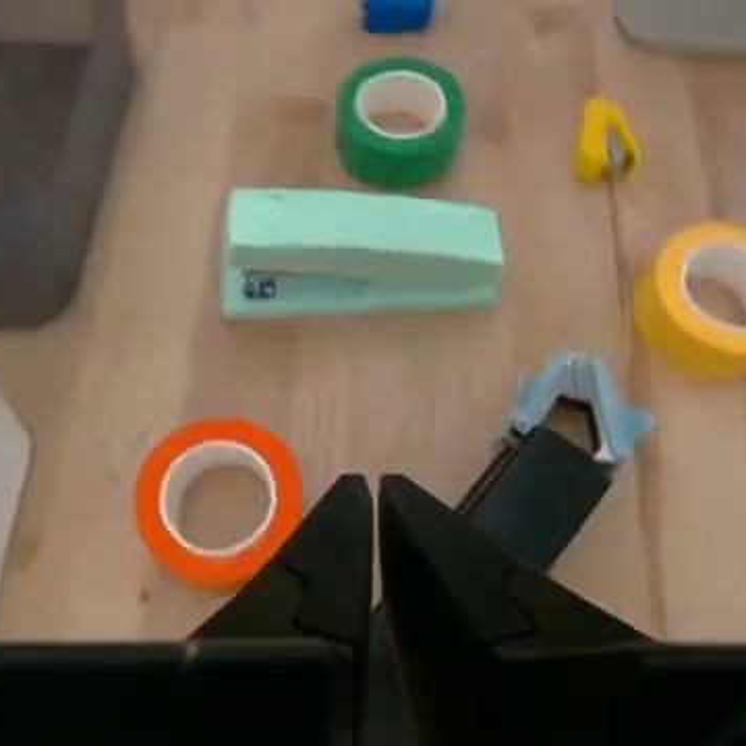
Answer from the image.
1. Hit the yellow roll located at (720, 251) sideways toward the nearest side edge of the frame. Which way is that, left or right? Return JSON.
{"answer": "right"}
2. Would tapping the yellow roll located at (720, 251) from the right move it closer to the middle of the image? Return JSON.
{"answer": "yes"}
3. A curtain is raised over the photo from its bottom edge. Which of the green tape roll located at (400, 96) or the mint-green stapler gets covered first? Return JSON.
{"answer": "the mint-green stapler"}
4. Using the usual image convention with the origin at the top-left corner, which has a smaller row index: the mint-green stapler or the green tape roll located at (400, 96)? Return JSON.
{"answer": "the green tape roll"}
